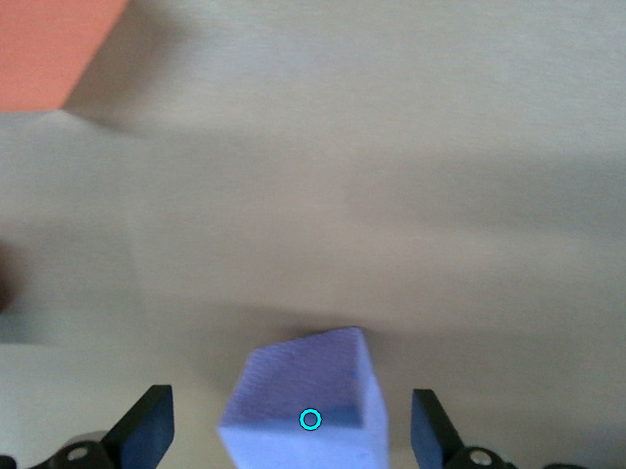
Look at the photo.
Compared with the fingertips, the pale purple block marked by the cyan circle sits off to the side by 7 millimetres to the right.
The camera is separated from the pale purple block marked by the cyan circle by 158 millimetres.
